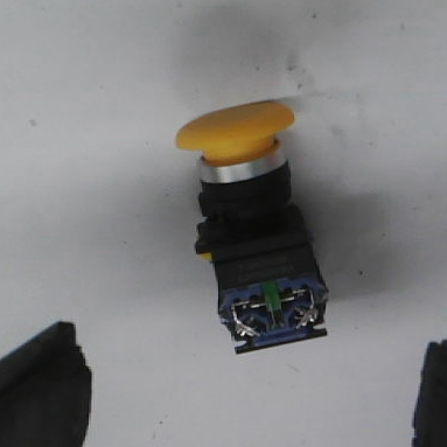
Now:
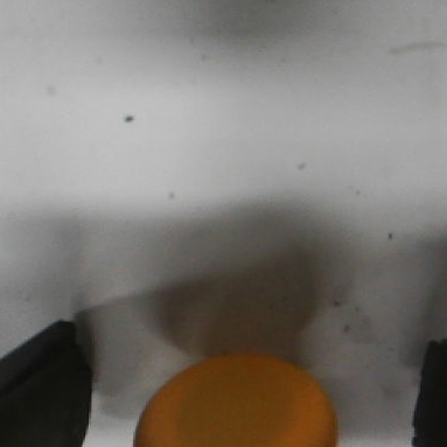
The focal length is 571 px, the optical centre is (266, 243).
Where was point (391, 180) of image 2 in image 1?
out of view
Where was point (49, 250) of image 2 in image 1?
[109, 50]
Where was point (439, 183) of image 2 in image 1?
out of view
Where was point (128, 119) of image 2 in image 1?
out of view
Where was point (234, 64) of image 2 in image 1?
out of view
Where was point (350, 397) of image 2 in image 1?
[311, 138]
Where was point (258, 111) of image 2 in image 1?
out of view
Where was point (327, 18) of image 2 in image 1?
out of view
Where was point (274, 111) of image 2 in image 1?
out of view
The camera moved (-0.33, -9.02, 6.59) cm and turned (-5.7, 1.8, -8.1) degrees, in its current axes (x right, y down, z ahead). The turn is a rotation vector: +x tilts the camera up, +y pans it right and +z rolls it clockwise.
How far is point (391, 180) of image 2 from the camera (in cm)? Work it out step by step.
Same point in image 1: out of view, so can't triangulate
Depth by eye ≈ 11.3 cm
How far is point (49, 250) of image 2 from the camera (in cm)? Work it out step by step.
Same point in image 1: (109, 50)
Lens distortion: small
With the camera's turn undone = (109, 50) rotated by (5.7, -1.8, 8.1) degrees = (117, -41)
Disparity in y = -41 − 250 = -291 px
Pixels from centre = -41 − 243 = -284 px
Depth = (focal length × move down − pixels from centre × move ahead) / disparity = (571 × (-9.02) − (-284) × 6.59) / (-291) = (-5150.42 − (-1871.56)) / (-291) = -3278.86 / (-291) = 11.3 cm
